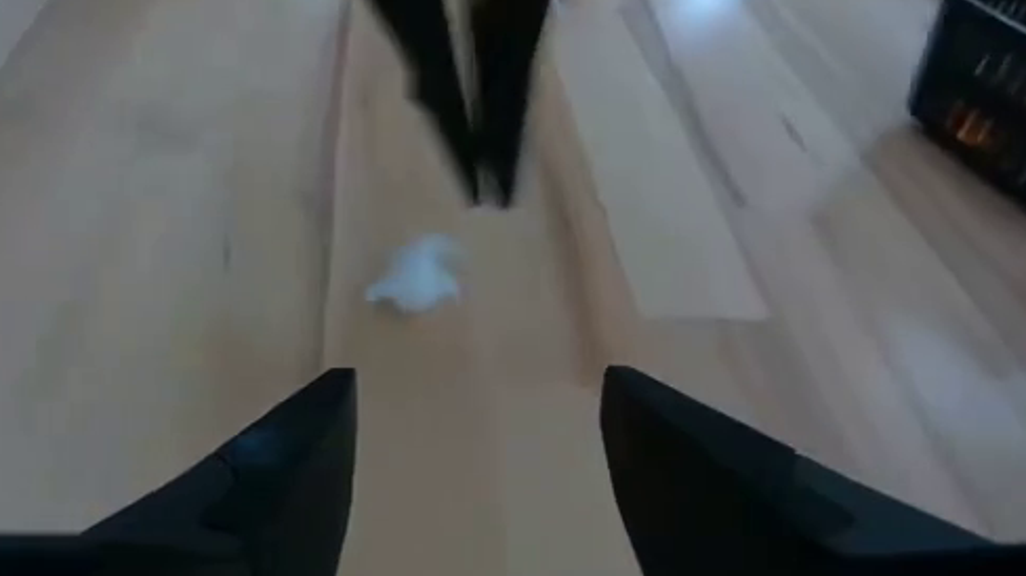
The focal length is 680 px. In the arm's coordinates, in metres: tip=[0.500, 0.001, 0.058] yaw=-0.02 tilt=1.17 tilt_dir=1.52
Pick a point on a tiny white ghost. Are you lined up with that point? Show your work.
Tiny white ghost: at (417, 284)
Going straight down, the gripper lands at: (441, 558)
Offset right in the image: about -0.006 m
Offset up in the image: about 0.083 m
Image right, in the arm's axes = (cos(yaw), sin(yaw)) = (cos(-0.02), sin(-0.02)) = (1.000, -0.020)
Image up, in the arm's axes = (-sin(yaw), cos(yaw)) = (0.020, 1.000)
Move = offset right * image right + offset up * image up = -0.006 * (1.000, -0.020) + 0.083 * (0.020, 1.000) = (-0.004, 0.083) m
Goal = tip + move = (0.500, 0.001) + (-0.004, 0.083) = (0.496, 0.084) m
Distance to move = sqrt((-0.004)^2 + 0.083^2) = 0.083 m
Lined up (within 0.02 m)? 0.083 >= 0.02, so no
